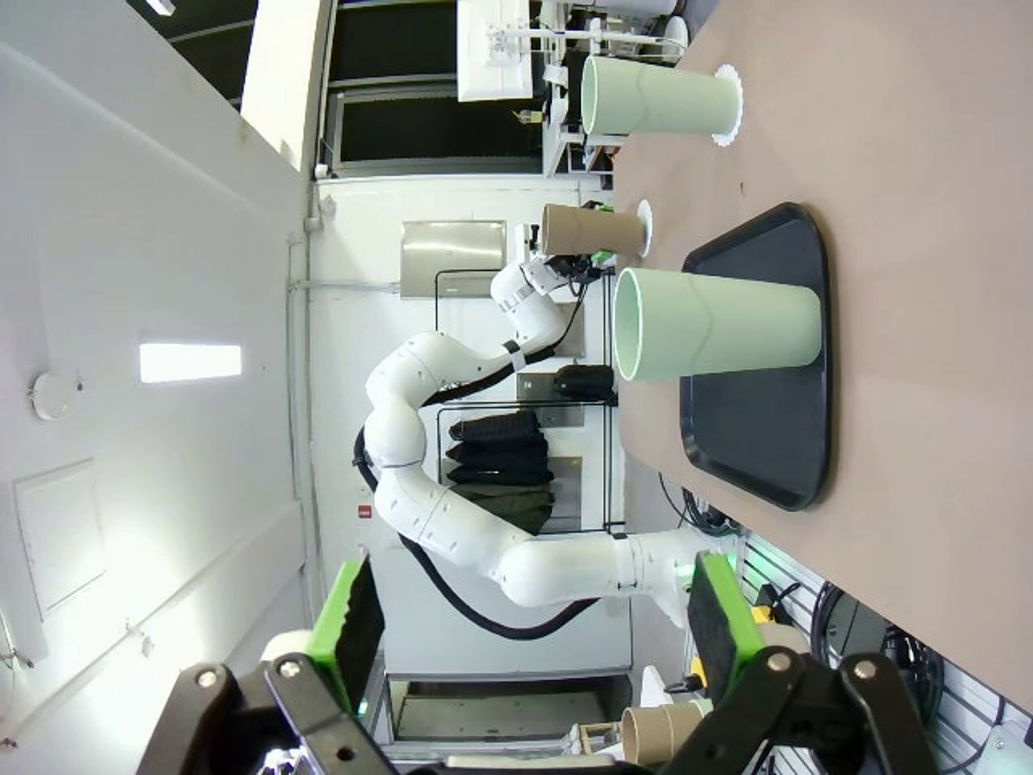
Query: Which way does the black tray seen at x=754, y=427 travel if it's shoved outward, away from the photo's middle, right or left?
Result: right
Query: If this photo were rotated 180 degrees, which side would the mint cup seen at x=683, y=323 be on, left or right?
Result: left
